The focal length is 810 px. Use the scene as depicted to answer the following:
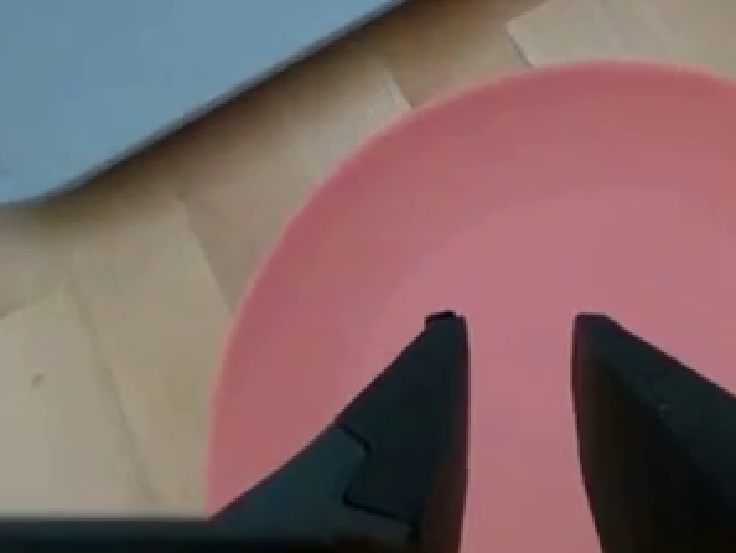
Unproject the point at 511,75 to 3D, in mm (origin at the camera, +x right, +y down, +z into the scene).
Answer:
(51, -71, 278)

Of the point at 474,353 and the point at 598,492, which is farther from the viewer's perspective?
the point at 474,353

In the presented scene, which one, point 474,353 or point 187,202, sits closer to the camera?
point 474,353

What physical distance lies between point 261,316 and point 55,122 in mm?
128

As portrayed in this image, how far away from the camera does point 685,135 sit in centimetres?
26.6

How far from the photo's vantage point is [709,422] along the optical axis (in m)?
0.073

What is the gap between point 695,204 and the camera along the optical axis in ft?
0.875

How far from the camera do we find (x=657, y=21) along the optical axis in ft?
0.956

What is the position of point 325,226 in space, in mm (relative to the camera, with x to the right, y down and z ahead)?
(-14, -17, 277)

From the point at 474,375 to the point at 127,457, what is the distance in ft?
0.395

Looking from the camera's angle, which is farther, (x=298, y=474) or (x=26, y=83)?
(x=26, y=83)

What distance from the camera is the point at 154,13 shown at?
33.4 cm

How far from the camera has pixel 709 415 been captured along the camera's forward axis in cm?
7.4

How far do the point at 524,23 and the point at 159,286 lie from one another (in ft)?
0.554

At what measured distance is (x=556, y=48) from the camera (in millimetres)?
296

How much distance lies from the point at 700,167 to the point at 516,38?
0.086m

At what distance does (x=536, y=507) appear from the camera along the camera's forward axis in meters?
0.251

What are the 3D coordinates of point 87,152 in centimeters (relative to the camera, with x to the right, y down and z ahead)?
(-10.1, -4.5, 29.8)

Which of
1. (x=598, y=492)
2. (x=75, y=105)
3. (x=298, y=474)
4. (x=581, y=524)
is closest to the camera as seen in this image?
(x=298, y=474)

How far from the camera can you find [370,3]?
0.964 ft

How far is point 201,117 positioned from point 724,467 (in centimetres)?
28.0

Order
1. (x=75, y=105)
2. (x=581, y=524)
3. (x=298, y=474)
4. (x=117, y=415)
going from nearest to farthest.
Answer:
(x=298, y=474) < (x=581, y=524) < (x=117, y=415) < (x=75, y=105)

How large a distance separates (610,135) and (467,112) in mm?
51
